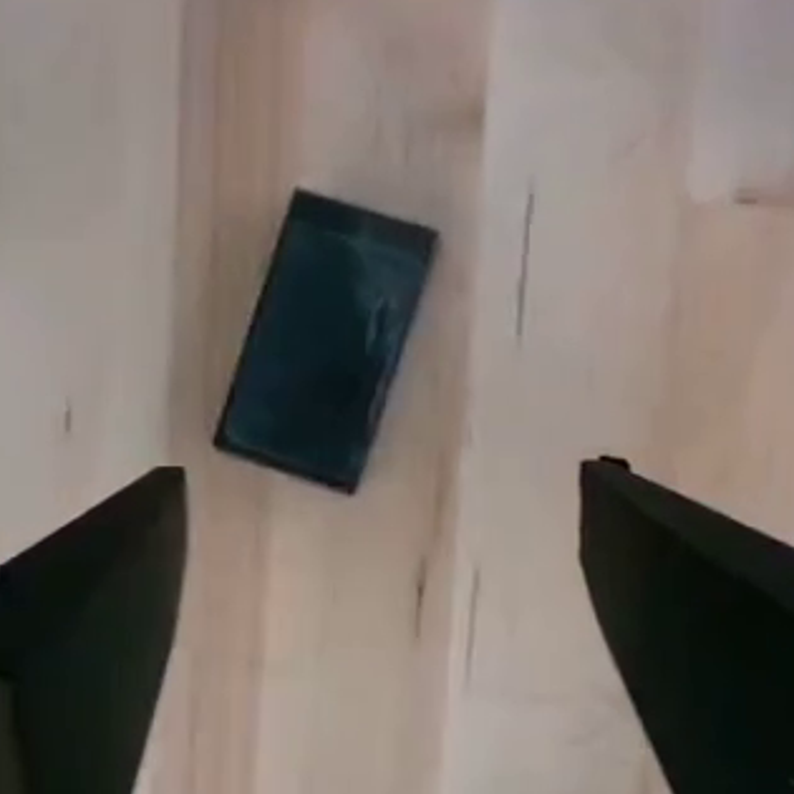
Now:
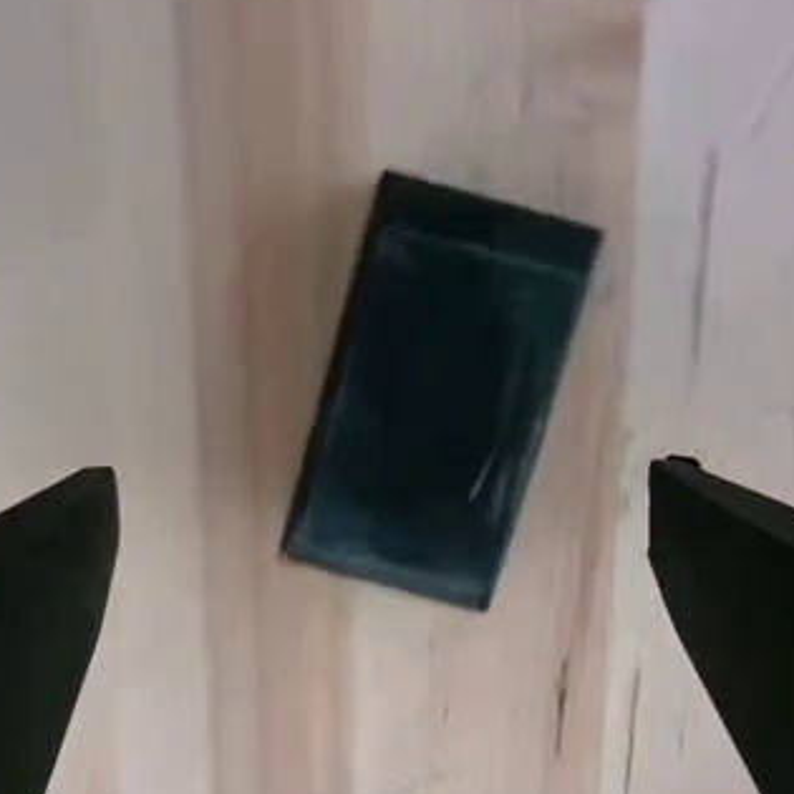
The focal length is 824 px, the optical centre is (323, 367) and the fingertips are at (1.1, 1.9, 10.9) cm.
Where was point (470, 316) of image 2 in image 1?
[347, 284]
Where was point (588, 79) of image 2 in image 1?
[448, 133]
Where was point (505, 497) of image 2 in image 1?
[369, 411]
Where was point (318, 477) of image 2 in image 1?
[242, 392]
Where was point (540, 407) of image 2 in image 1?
[394, 346]
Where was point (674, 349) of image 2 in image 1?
[505, 331]
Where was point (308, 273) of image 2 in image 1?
[252, 260]
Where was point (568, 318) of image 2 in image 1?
[417, 292]
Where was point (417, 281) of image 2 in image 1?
[315, 262]
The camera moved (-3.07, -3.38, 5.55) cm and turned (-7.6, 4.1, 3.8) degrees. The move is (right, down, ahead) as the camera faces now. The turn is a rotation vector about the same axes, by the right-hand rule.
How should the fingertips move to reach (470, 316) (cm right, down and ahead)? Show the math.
Match in image 1: (347, 284)
Lens distortion: small
With the camera's turn undone = (347, 284) rotated by (7.6, -4.1, -3.8) degrees = (278, 172)
Parallax in x = 278 - 470 = -192 px
Pixels from centre = 278 - 323 = -45 px
Depth = (focal length × move right - pixels from centre × move ahead) / parallax = (824 × (-3.07) - (-45) × 5.55) / (-192) = (-2529.68 - (-249.75)) / (-192) = -2279.93 / (-192) = 11.9 cm
Right of the camera = (x - centre x) × depth / focal length = (470 - 323) × 11.9 / 824 = 2.1 cm
Down from the camera = (y - centre y) × depth / focal length = (316 - 367) × 11.9 / 824 = -0.7 cm
From the fingertips = (right, down, depth) - fingertips = (2.1, -0.7, 11.9) - (1.1, 1.9, 10.9) = (1.0, -2.6, 1.0) cm
If I closed now, would that point be between the fingertips? no
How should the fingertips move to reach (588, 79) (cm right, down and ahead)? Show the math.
Match in image 1: (448, 133)
Lens distortion: small
With the camera's turn undone = (448, 133) rotated by (7.6, -4.1, -3.8) degrees = (373, 6)
Parallax in x = 373 - 588 = -215 px
Pixels from centre = 373 - 323 = 50 px
Depth = (focal length × move right - pixels from centre × move ahead) / parallax = (824 × (-3.07) - 50 × 5.55) / (-215) = (-2529.68 - 277.5) / (-215) = -2807.18 / (-215) = 13.1 cm
Right of the camera = (x - centre x) × depth / focal length = (588 - 323) × 13.1 / 824 = 4.2 cm
Down from the camera = (y - centre y) × depth / focal length = (79 - 367) × 13.1 / 824 = -4.6 cm
From the fingertips = (right, down, depth) - fingertips = (4.2, -4.6, 13.1) - (1.1, 1.9, 10.9) = (3.1, -6.5, 2.2) cm
If I closed now, would that point be between the fingertips? no
